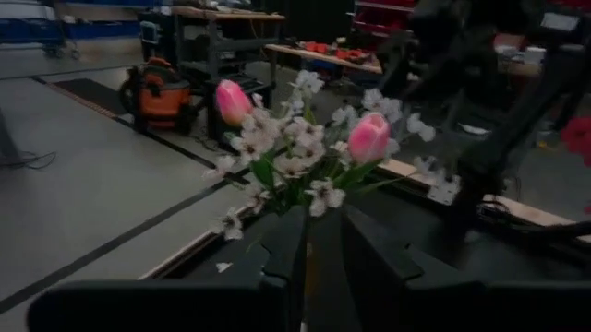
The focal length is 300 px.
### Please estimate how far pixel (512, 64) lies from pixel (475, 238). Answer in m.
2.36

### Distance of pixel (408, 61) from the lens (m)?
0.45

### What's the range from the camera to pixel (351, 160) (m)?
0.27

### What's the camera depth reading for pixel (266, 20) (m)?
3.95

